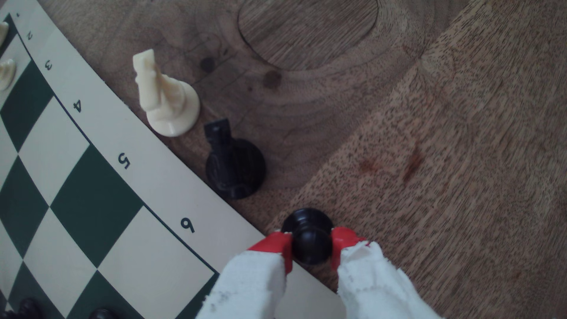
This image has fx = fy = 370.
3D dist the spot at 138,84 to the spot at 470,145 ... 5 in.
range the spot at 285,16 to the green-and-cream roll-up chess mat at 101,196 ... 4 in.
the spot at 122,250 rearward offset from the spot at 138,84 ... 1 in.
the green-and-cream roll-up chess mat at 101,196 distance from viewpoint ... 5 in.
